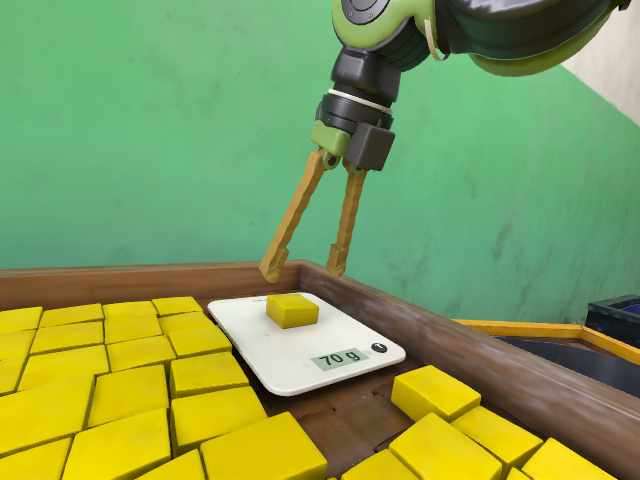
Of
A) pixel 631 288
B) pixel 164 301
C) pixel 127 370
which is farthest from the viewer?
pixel 631 288

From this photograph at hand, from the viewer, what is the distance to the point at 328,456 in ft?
0.71

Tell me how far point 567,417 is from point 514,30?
0.29 m

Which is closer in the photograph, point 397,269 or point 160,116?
point 160,116

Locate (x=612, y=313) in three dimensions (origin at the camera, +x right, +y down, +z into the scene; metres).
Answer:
(1.049, 0.264, 1.106)

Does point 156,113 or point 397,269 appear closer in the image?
point 156,113

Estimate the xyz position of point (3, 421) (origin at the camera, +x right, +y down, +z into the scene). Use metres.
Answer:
(-0.187, 0.107, 0.182)

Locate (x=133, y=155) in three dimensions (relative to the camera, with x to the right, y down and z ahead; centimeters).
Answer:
(-29.2, -13.2, 48.2)

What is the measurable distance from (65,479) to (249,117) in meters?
0.54

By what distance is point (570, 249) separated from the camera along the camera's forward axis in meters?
1.47

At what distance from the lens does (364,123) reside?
261 millimetres

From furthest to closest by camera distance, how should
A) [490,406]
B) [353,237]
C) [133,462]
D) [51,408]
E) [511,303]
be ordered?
1. [511,303]
2. [353,237]
3. [490,406]
4. [51,408]
5. [133,462]

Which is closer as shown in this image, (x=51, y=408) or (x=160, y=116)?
(x=51, y=408)

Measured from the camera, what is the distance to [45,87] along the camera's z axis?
1.365 ft

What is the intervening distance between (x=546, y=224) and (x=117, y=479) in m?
1.55

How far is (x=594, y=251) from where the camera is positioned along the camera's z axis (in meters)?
1.65

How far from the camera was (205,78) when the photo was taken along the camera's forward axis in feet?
1.69

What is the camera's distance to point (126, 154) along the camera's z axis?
477 mm

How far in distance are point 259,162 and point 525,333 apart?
2.647 ft

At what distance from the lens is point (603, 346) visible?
80.1cm

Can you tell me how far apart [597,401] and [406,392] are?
0.14 metres

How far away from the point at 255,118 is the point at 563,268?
5.250 feet

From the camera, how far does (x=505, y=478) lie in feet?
0.65
